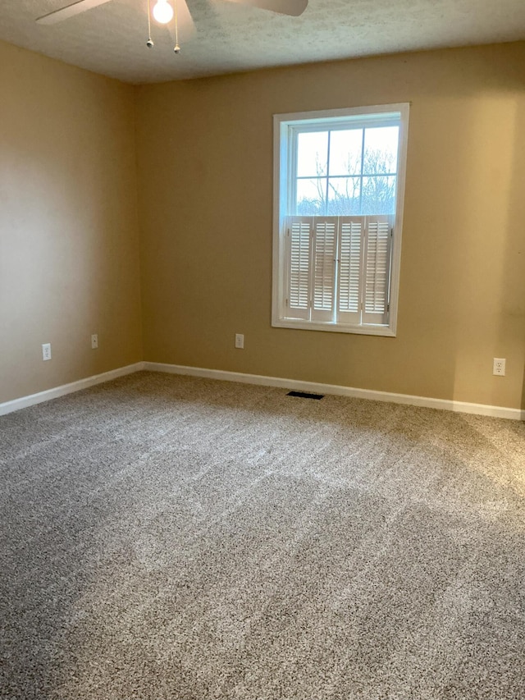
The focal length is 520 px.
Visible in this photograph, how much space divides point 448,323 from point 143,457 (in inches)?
88.8

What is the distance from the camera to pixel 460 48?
3.33m

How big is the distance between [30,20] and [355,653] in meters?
3.49

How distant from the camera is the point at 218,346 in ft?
14.7

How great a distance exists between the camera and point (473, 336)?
3586mm

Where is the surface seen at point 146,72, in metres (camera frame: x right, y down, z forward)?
(-0.89, -2.13, 3.98)

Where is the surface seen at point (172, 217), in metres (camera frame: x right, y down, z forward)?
(-0.77, -1.15, 4.47)

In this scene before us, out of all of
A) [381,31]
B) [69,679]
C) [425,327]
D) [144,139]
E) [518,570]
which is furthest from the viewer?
[144,139]

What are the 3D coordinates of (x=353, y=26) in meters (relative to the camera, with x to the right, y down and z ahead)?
(0.53, -1.88, 3.02)

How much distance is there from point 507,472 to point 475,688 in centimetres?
154

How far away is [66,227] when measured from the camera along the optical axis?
12.9ft

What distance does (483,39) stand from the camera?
3184 mm

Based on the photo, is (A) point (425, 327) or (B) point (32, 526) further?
(A) point (425, 327)

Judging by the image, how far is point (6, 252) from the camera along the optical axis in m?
3.49

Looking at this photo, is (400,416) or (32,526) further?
(400,416)

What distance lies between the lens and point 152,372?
4.74 meters

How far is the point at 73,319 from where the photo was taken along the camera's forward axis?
4.09m

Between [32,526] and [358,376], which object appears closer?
[32,526]

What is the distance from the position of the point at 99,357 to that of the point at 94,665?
3.16m

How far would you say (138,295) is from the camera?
4.74 meters

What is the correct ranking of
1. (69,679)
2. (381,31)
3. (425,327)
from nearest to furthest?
(69,679)
(381,31)
(425,327)

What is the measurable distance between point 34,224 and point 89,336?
99 cm

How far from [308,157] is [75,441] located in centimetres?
265
